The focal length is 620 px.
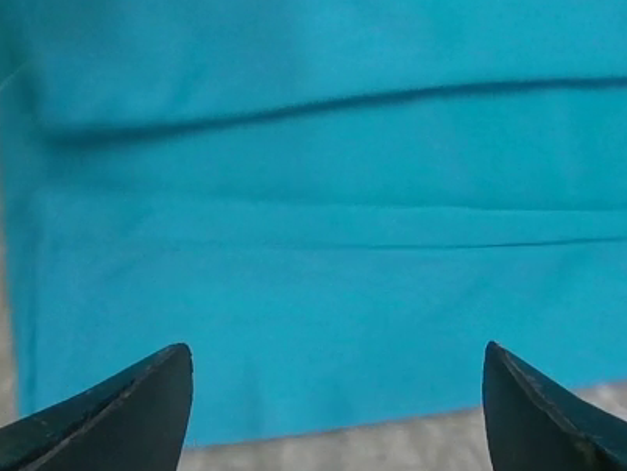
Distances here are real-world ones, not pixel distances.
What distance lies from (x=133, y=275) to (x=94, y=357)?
3.4cm

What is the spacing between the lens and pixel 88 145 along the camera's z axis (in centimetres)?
22.8

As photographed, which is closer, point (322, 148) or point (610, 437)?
point (610, 437)

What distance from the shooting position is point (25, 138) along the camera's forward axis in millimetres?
224

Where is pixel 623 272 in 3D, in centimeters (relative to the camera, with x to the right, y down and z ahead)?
(14.3, 1.7, 27.2)

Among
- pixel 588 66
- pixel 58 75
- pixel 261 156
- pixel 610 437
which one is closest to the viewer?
pixel 610 437

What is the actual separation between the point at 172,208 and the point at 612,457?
0.608 ft

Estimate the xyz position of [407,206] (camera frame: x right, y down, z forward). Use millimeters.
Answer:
(39, -12, 251)

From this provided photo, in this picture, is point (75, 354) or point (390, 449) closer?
point (75, 354)

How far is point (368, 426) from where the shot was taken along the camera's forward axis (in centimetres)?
25.2

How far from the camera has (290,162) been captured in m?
0.24

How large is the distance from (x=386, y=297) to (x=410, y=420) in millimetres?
56

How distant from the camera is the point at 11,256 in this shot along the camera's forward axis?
224 mm

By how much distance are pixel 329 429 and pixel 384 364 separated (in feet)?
0.12

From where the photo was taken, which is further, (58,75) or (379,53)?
(379,53)

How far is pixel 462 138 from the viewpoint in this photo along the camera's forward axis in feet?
0.84

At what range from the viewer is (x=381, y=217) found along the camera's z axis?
9.74 inches

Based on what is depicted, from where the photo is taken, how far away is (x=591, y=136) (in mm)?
269

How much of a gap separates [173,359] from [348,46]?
15.4 centimetres

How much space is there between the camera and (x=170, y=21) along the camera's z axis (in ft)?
0.76

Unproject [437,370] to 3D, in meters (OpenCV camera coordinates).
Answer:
(0.053, 0.057, 0.254)

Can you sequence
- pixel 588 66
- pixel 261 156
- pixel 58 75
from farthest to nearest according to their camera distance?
pixel 588 66, pixel 261 156, pixel 58 75
